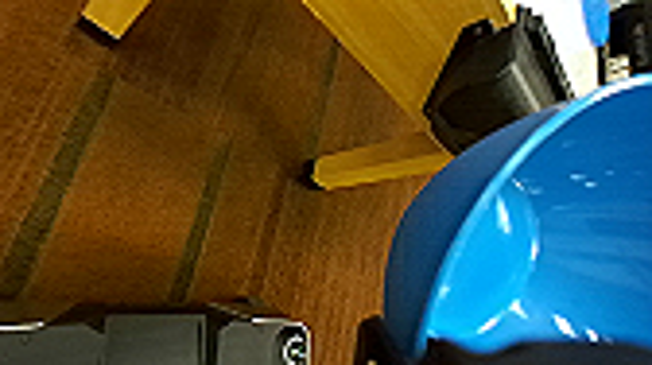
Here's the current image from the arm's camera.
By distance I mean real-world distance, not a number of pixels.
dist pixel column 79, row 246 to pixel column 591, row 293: 0.86 m.
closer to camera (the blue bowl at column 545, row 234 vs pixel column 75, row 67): The blue bowl at column 545, row 234.
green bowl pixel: Can't see any green bowl.
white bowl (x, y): Not in this picture.
